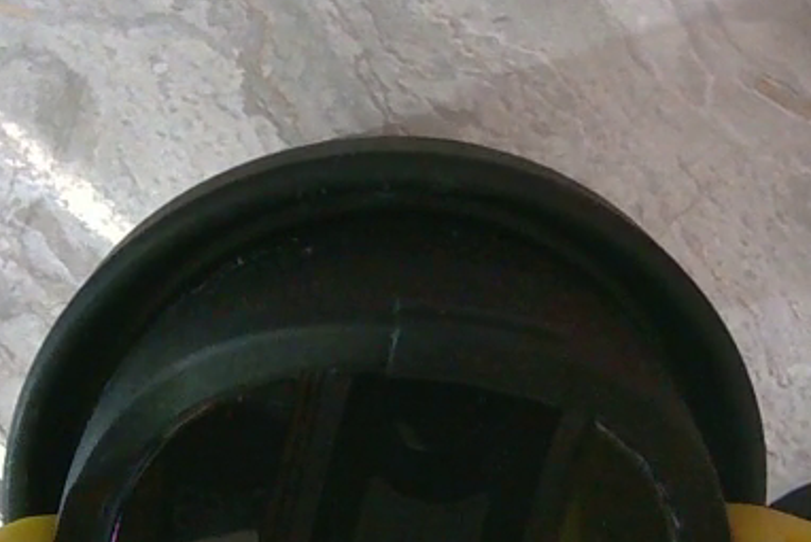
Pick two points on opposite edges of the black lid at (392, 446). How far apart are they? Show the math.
True span ≈ 8.5 cm
Edge pixels: (11, 446), (761, 446)
Apparent span = 761 − 11 = 750 px
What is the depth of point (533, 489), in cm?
8.0
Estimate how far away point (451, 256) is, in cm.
8.2
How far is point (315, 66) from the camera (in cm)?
19.0
